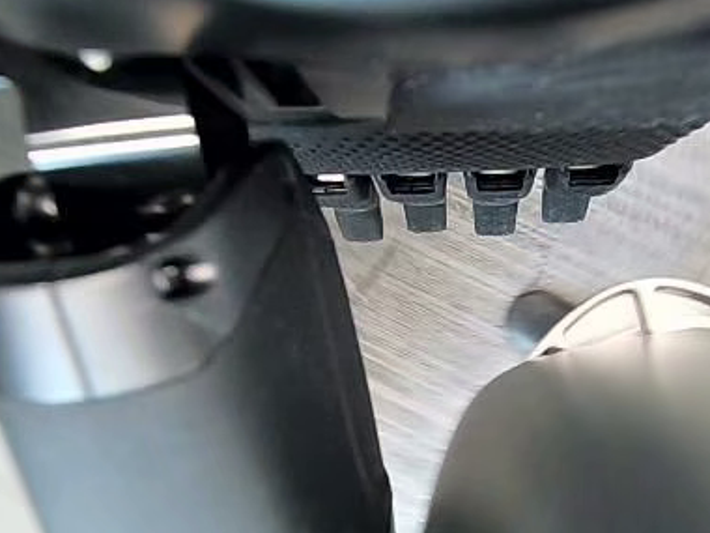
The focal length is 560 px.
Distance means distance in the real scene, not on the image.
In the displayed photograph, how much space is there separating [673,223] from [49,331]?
0.622 meters

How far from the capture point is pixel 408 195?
12.4 centimetres

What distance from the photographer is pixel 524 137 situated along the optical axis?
0.090 m

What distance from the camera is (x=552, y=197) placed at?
0.130 meters

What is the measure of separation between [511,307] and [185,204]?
568mm

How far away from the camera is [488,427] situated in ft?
0.328

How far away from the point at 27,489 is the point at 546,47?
0.061m

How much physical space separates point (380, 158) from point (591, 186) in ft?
0.176

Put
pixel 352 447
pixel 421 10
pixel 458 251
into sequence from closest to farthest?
pixel 421 10, pixel 352 447, pixel 458 251

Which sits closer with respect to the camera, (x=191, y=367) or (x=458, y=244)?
(x=191, y=367)

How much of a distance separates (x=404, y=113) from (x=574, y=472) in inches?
2.30

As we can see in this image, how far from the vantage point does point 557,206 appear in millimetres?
137

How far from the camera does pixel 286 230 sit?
0.061m

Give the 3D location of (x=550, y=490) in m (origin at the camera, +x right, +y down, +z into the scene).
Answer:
(0.029, 0.033, 0.078)

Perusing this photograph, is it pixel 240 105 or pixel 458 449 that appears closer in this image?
pixel 240 105

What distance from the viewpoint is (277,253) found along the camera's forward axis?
0.059 m

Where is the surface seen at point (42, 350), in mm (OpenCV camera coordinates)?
(-24, 7, 48)

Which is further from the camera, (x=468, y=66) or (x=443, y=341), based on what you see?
(x=443, y=341)

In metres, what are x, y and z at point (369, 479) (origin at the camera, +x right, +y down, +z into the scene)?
(0.002, 0.028, 0.072)

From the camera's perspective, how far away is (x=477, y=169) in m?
0.102

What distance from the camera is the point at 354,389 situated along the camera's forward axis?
72 millimetres

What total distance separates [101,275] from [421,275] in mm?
580

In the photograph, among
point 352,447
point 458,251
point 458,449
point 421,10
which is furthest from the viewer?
point 458,251
